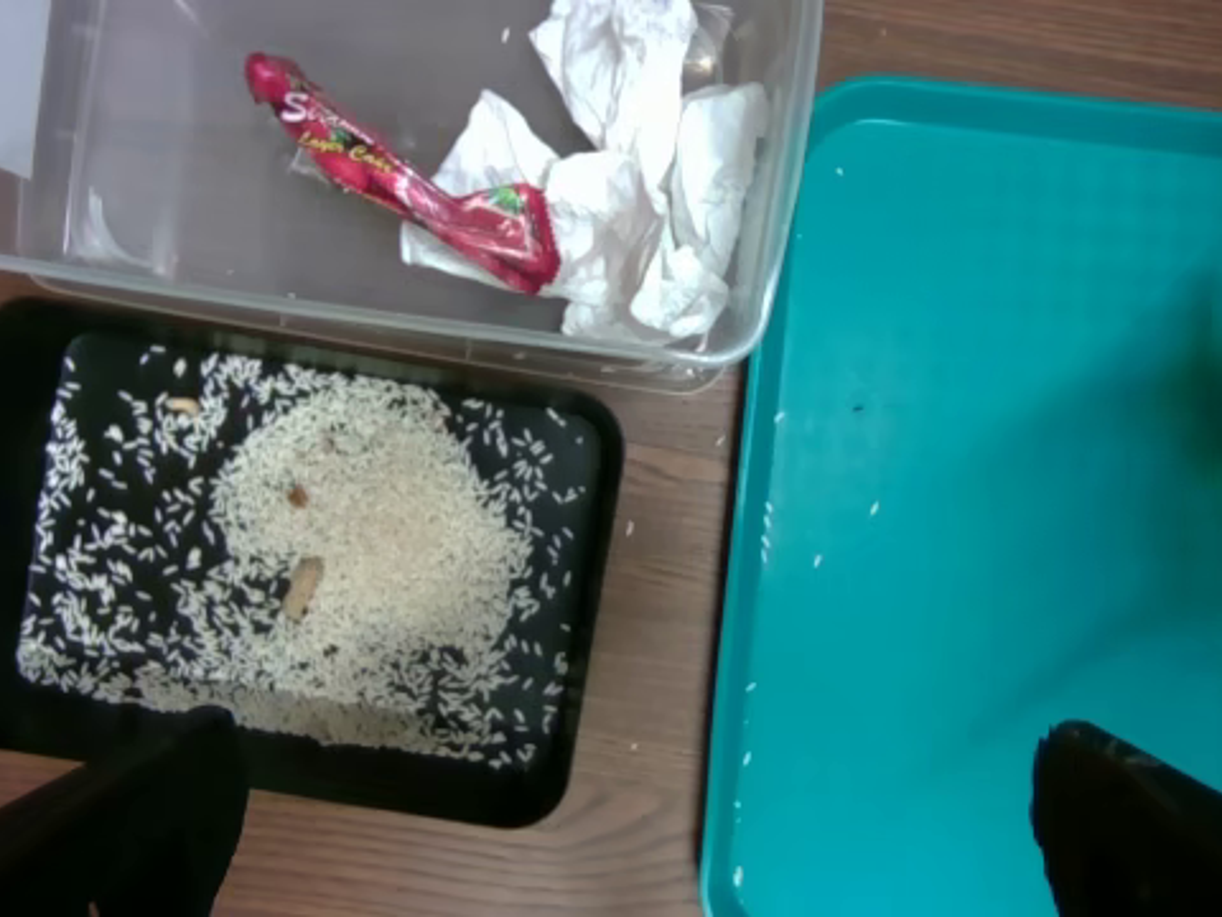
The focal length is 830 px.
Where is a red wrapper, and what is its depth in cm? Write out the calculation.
Location: (492, 225)
Endpoints: (245, 74), (559, 258)
Apparent span = sqrt((559 - 245)**2 + (258 - 74)**2) = 364 px
Actual span ~ 13.6 cm
Distance from the camera = focal length * actual span / apparent span = 830 * 13.6 / 364 = 31.0 cm
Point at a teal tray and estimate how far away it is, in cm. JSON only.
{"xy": [1011, 510], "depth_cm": 38.5}
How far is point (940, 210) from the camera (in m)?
0.382
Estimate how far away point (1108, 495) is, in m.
0.386
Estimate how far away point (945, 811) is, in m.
0.386
